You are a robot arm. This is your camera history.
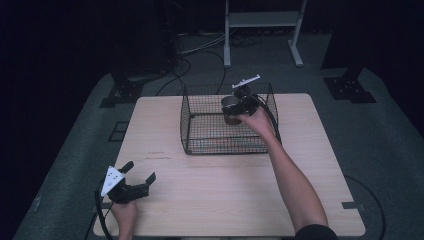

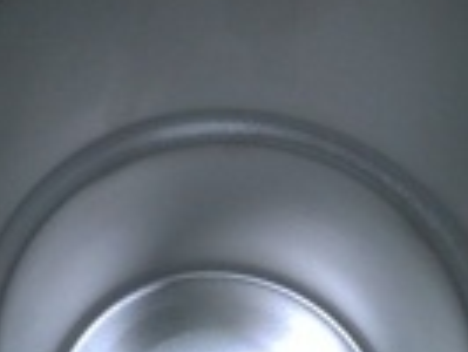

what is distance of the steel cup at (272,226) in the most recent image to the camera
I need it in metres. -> 0.113 meters
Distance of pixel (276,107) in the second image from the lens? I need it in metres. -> 0.103 meters
